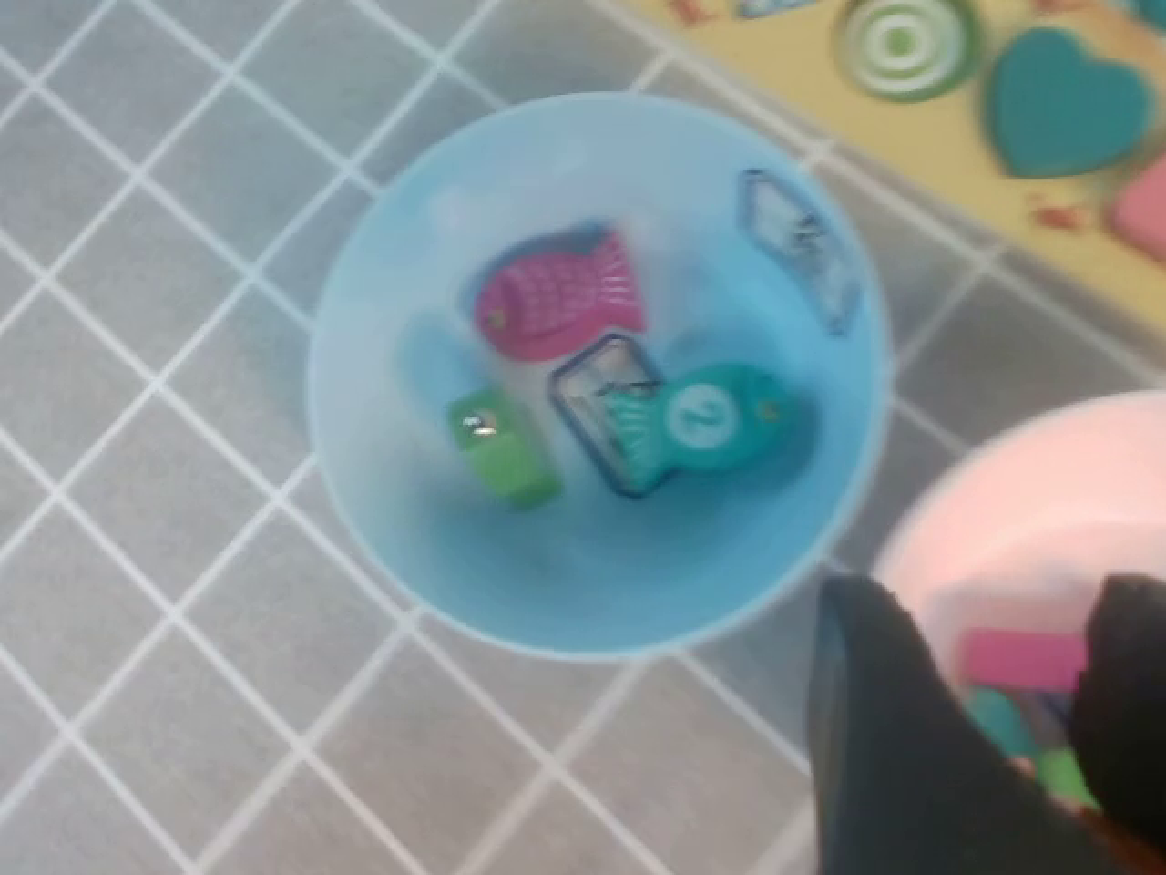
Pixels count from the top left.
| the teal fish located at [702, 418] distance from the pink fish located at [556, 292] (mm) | 48 |
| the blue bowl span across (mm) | 123 |
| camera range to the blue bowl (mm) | 255 |
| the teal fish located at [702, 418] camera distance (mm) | 249 |
